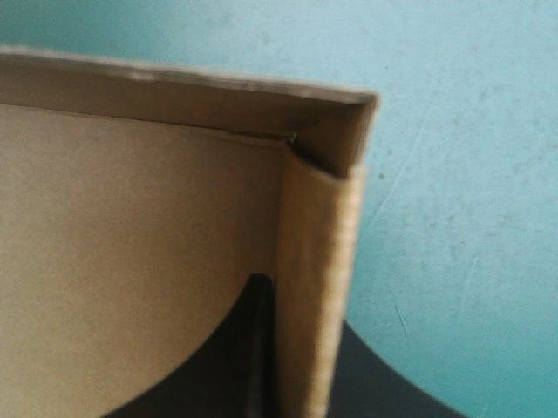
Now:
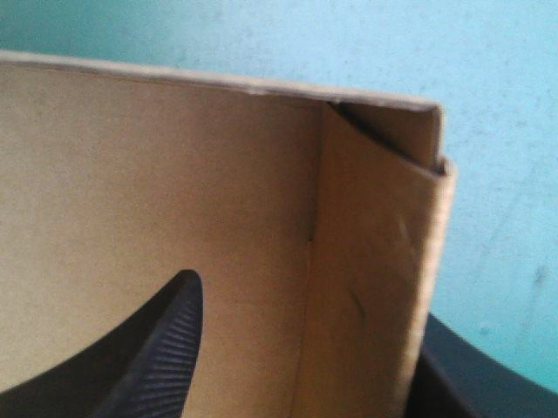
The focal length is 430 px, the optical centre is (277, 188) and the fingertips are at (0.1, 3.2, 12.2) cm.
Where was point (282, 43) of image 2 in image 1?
[306, 48]
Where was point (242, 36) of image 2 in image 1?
[257, 43]
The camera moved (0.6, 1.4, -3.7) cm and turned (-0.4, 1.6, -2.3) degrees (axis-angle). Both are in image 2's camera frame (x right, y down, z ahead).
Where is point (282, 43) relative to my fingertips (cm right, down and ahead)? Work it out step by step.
In image 1: (306, 48)
Lens distortion: small
Corrected for the turn = (306, 48) rotated by (0.4, -1.6, 2.3) degrees = (300, 46)
Shift in x = 300 - 282 = 18 px
Pixels from centre = 300 - 277 = 23 px
Depth = (focal length · move right - pixels from centre · move ahead) / shift = (430 · 0.6 - 23 · (-3.7)) / 18 = (258 - (-85.1)) / 18 = 343.1 / 18 = 19.1 cm
Right of the camera = (x - centre x) · depth / focal length = (282 - 277) · 19.1 / 430 = 0.2 cm
Down from the camera = (y - centre y) · depth / focal length = (43 - 188) · 19.1 / 430 = -6.4 cm
Offset = (right, down, depth) - fingertips = (0.2, -6.4, 19.1) - (0.1, 3.2, 12.2) = (0.1, -9.6, 6.9) cm
Between the fingers? no
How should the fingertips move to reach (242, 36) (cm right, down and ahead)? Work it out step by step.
In image 1: (257, 43)
Lens distortion: small
Corrected for the turn = (257, 43) rotated by (0.4, -1.6, 2.3) degrees = (251, 38)
Shift in x = 251 - 242 = 9 px, too small to triangulate
Depth ≈ 18.8 cm
Right of the camera = (x - centre x) · depth / focal length = (242 - 277) · 18.8 / 430 = -1.5 cm
Down from the camera = (y - centre y) · depth / focal length = (36 - 188) · 18.8 / 430 = -6.6 cm
Offset = (right, down, depth) - fingertips = (-1.5, -6.6, 18.8) - (0.1, 3.2, 12.2) = (-1.6, -9.8, 6.6) cm
Between the fingers? no
